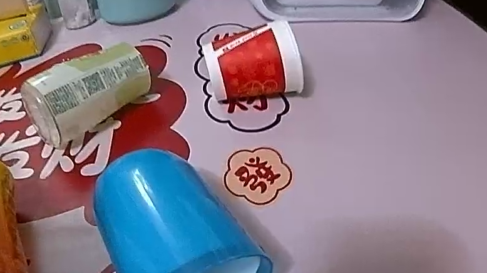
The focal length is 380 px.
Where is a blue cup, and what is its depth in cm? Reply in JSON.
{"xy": [176, 240], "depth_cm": 17.4}
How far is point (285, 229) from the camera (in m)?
0.244
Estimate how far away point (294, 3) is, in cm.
43.8
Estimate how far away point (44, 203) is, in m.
0.284
